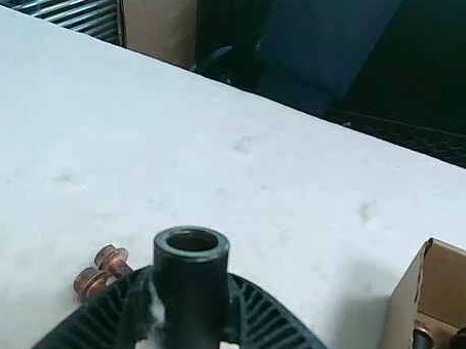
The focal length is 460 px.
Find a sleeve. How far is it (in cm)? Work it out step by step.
Position in the image: (192, 320)
Edge pixels: (151, 300), (228, 306)
Size in pixels = √((228 - 151)² + (306 - 300)²) = 77 px
Real size ≈ 2.2 cm
Distance from the camera = focal length × real size / size in pixels = 460 × 2.2 / 77 = 13.1 cm
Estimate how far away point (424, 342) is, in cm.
23.9
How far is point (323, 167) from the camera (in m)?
0.388
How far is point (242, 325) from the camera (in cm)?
10.9
